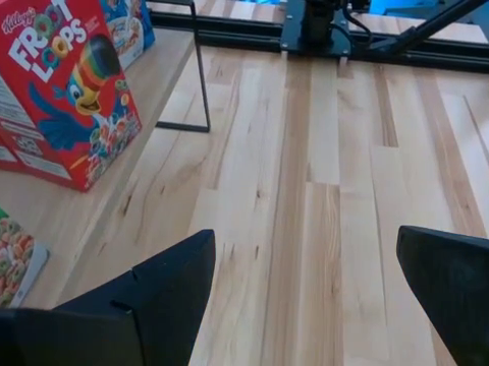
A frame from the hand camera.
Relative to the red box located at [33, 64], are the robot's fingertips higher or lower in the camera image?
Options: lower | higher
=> lower
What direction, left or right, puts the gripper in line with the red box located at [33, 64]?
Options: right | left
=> left
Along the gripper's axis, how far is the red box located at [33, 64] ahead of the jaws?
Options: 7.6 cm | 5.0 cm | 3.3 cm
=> 7.6 cm
